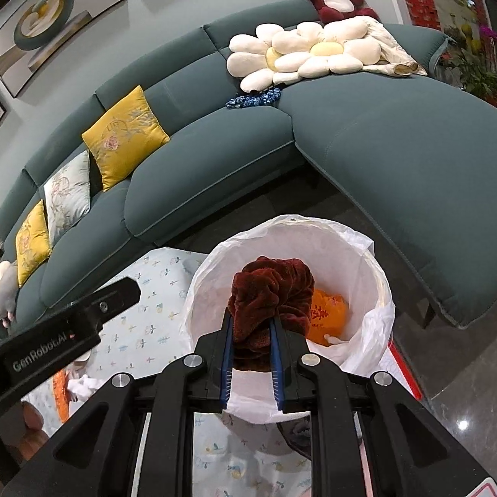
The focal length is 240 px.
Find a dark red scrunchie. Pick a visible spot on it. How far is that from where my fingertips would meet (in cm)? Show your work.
Where the fingertips would meet: at (254, 322), depth ≈ 12.9 cm
Dark red scrunchie: at (270, 294), depth ≈ 11.7 cm
Ahead = object depth - fingertip depth = 11.7 - 12.9 = -1.2 cm
Right of the fingertips ≈ 0.8 cm
Down from the fingertips ≈ -1.8 cm
Straight-line distance = √(ahead² + right² + down²) = √((-1.2)² + 0.8² + (-1.8)²) = 2.3 cm
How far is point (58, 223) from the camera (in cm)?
94.7
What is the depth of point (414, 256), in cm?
36.3
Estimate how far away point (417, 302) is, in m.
0.594
